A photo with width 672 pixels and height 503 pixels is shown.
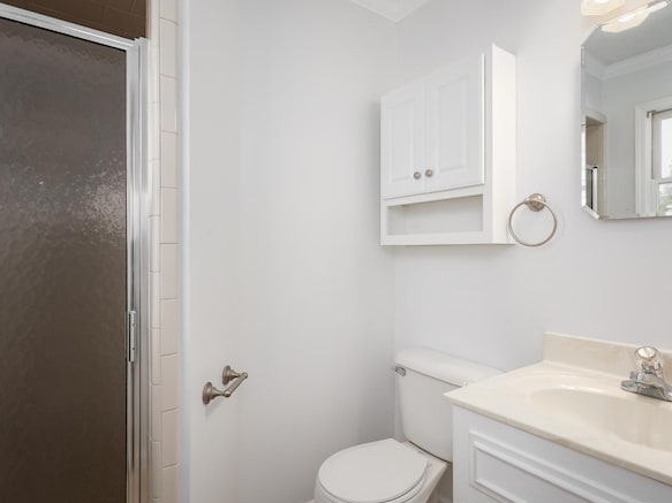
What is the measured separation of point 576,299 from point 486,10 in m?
1.20

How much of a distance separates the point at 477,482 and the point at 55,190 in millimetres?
1445

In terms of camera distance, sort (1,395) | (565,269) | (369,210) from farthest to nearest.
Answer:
(369,210) → (565,269) → (1,395)

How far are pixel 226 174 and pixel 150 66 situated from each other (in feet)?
1.35

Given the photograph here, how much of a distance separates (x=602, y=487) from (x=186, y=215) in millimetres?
1188

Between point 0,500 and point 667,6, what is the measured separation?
93.0 inches

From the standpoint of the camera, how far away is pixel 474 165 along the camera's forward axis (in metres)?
1.42

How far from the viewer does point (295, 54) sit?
168 centimetres

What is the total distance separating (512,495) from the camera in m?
0.91

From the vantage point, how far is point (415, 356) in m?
1.66

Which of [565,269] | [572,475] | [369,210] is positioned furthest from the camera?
[369,210]

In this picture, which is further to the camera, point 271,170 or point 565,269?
point 271,170

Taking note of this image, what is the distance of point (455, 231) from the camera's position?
5.48ft

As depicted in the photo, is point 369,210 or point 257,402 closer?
point 257,402

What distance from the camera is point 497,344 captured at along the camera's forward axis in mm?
1531

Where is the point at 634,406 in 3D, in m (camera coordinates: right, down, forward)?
(0.79, 0.41, 1.02)

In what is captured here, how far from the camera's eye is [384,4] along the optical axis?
76.0 inches

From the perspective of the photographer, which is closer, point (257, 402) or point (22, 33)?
point (22, 33)

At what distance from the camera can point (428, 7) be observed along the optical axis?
6.05 ft

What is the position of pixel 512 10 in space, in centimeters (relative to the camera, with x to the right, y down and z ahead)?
(68, -93, 150)

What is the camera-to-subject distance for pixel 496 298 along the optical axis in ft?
5.06

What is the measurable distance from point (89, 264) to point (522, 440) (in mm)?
1309

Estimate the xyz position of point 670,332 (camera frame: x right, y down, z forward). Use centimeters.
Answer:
(96, 23, 111)
